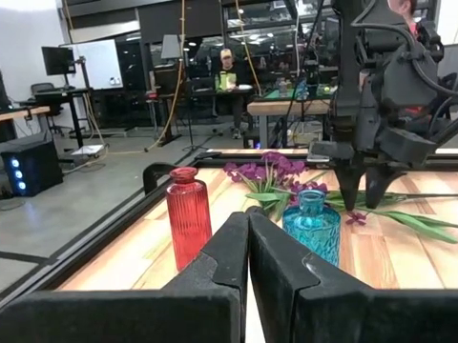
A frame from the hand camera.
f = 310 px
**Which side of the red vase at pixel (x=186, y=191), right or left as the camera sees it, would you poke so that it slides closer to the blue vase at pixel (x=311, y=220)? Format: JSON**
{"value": "left"}

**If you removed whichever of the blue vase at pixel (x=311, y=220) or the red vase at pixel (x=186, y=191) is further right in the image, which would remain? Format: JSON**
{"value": "the red vase"}

